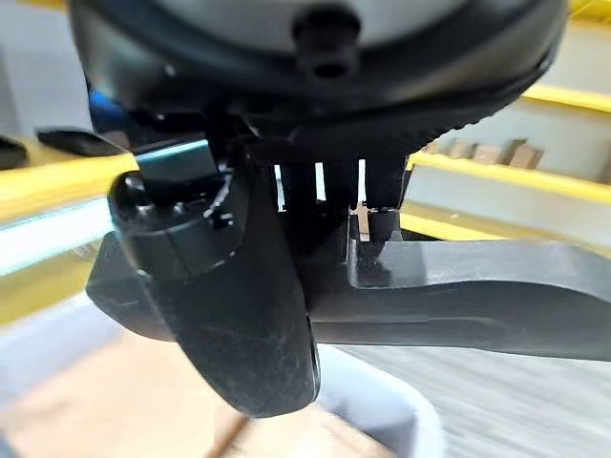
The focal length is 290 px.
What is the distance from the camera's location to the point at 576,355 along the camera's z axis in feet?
0.41

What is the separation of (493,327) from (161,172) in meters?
0.11

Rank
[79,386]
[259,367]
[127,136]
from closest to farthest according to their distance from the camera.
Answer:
[127,136] < [259,367] < [79,386]

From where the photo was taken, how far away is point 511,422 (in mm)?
890

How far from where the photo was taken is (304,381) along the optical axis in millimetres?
93

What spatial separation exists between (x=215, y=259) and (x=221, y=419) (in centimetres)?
44.2

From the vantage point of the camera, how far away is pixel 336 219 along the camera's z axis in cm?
12.2

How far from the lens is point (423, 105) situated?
5.8cm

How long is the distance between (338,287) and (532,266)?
6.4 cm

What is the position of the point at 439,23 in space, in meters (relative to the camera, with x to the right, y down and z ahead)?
(0.021, -0.033, 0.046)

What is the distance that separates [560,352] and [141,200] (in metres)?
0.16

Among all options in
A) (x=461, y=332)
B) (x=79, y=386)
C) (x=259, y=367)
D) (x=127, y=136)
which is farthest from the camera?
(x=79, y=386)

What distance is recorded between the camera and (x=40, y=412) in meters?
0.39

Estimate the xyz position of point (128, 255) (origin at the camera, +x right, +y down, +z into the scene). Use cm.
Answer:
(-3.7, 0.4, 6.1)

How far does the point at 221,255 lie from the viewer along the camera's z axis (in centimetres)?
6.2

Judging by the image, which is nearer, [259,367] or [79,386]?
[259,367]

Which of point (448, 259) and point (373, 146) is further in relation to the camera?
point (448, 259)

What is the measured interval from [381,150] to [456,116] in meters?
0.02

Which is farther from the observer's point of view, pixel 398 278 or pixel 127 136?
pixel 398 278

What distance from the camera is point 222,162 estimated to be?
0.06 meters

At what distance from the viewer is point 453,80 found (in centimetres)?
5.3

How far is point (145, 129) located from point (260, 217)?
0.097 ft

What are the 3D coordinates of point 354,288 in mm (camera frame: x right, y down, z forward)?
(16, 17, 96)
